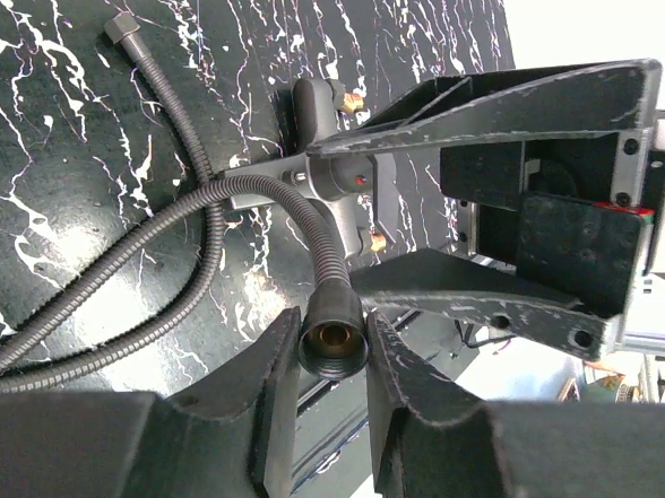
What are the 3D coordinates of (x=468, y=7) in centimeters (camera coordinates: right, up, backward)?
(19.6, 34.8, -63.6)

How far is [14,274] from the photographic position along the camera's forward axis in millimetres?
274

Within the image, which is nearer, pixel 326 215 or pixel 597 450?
pixel 597 450

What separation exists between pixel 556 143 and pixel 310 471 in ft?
1.215

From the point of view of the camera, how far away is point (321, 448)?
0.434m

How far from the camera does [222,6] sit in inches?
14.77

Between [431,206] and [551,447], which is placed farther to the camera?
[431,206]

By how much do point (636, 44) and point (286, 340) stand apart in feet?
2.633

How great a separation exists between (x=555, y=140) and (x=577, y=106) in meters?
0.041

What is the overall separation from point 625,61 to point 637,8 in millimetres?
690

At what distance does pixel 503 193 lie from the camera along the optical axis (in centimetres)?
20.0

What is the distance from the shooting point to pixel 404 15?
1.766 ft

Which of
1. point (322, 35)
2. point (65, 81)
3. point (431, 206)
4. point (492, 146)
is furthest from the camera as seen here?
point (431, 206)

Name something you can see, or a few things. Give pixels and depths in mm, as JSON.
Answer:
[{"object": "hose", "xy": [313, 228], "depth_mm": 215}, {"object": "table", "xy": [42, 223], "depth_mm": 285}]

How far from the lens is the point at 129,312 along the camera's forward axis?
31.9 cm

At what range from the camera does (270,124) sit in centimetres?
40.6

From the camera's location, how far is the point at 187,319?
0.349 m

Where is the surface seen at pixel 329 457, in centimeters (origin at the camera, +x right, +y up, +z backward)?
(-0.3, -21.1, -43.7)
